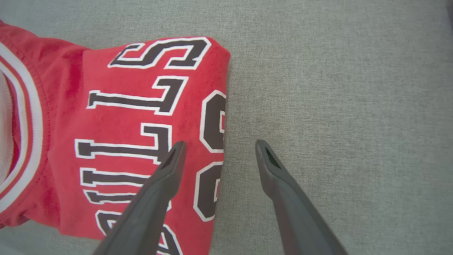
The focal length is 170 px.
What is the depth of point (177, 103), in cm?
11.2
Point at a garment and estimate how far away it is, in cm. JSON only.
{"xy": [107, 103], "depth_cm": 11.4}
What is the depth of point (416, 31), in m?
0.139
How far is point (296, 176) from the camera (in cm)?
13.3
